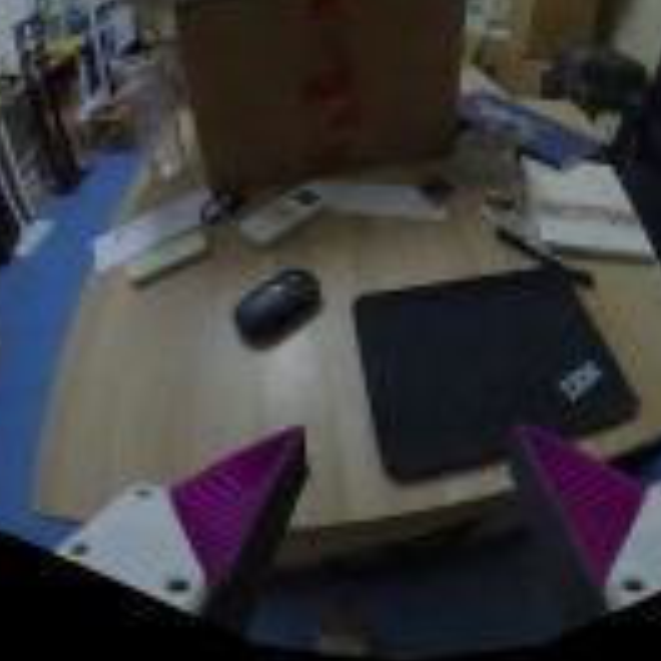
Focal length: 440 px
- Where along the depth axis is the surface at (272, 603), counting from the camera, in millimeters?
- Looks like 943 millimeters.
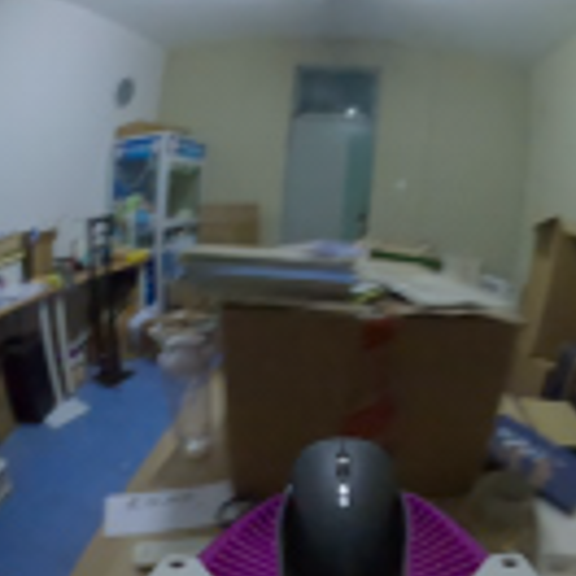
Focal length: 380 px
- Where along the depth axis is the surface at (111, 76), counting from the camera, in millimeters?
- Looks like 2903 millimeters.
